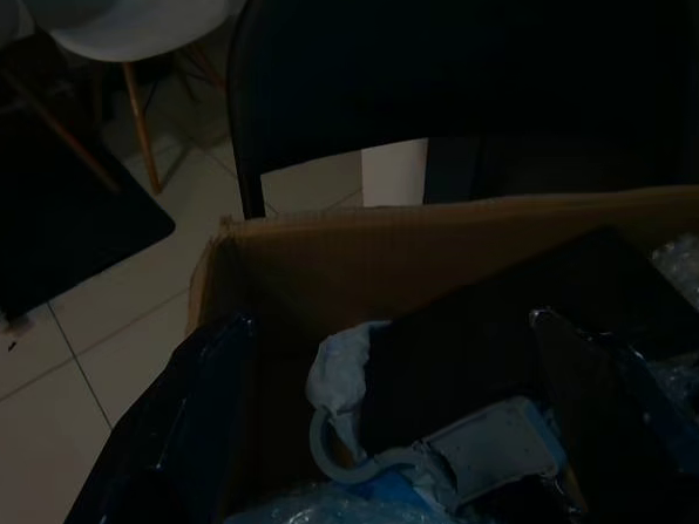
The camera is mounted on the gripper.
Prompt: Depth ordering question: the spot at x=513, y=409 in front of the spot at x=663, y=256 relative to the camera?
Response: Yes

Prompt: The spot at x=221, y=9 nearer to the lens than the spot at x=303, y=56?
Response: No

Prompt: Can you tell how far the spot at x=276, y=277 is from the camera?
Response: About 0.406 m from the camera.

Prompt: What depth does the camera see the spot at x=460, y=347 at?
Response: That's 0.360 m.

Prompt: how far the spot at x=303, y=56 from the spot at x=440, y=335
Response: roughly 0.265 m

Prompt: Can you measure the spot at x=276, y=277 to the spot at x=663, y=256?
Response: Just about 0.292 m.

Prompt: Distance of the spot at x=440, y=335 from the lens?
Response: It's 0.387 m away.

